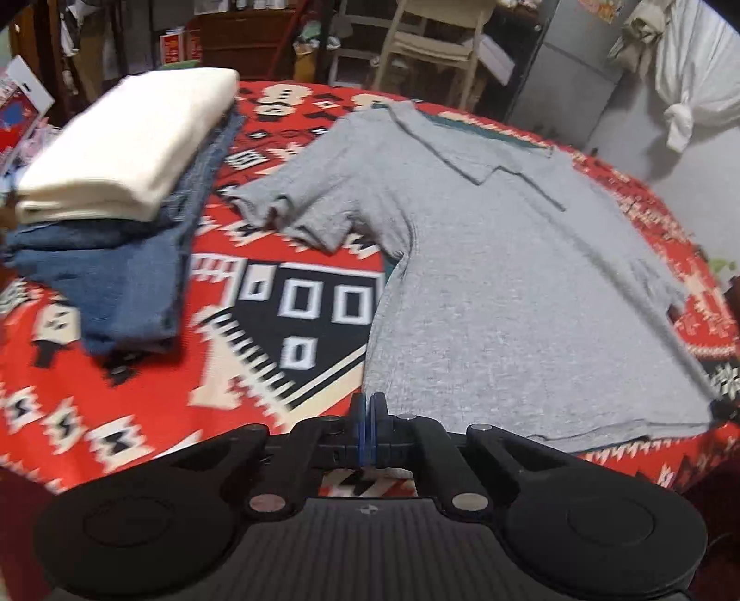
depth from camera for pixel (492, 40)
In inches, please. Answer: 44.4 inches.
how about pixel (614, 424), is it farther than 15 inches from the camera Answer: No.
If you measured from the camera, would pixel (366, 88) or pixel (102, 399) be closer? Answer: Pixel (102, 399).
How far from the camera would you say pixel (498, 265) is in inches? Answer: 10.3 inches.
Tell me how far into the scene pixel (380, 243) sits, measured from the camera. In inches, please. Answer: 9.8 inches.
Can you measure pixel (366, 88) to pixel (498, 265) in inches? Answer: 66.8 inches.
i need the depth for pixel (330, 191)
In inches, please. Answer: 10.2 inches.
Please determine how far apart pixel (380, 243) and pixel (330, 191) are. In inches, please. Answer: 2.4 inches.
